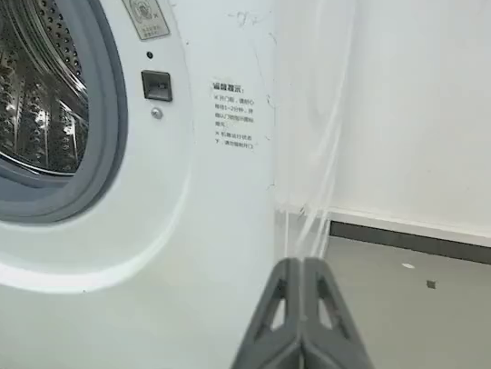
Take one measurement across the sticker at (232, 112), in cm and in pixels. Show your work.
Physical size ≈ 4.7 cm
Edges: (231, 81), (235, 147)
Size in the image = √((235 - 231)² + (147 - 81)²) = 66 px
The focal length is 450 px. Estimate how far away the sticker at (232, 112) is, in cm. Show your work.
Distance = focal length × physical size / size in the image = 450 × 4.7 / 66 = 32.0 cm
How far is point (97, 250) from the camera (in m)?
0.472
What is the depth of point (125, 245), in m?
0.456
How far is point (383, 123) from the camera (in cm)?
81.8
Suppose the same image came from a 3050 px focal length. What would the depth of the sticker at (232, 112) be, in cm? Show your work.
Distance = focal length × physical size / size in the image = 3050 × 4.7 / 66 = 217.2 cm
